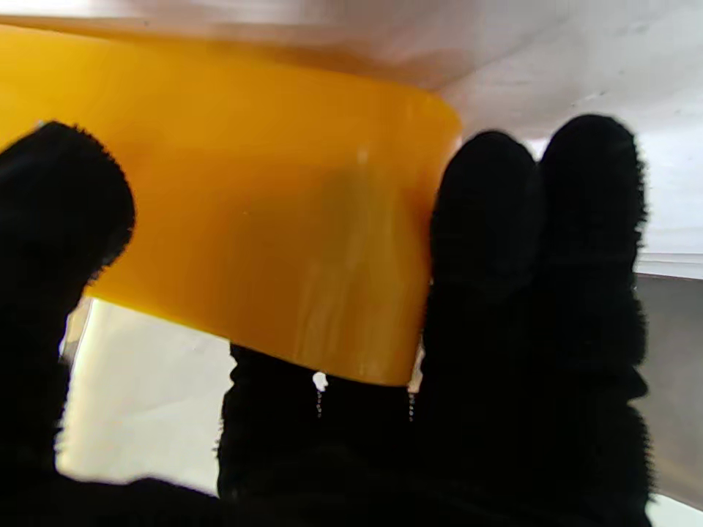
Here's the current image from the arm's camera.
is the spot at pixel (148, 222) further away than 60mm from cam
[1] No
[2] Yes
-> 2
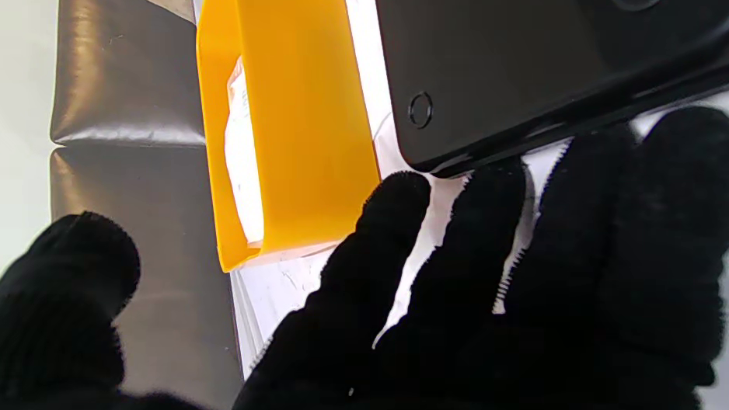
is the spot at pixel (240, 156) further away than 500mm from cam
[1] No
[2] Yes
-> 1
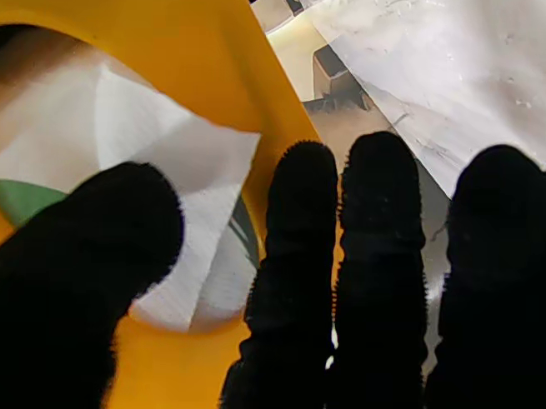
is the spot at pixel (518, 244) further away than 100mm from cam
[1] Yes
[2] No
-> 2
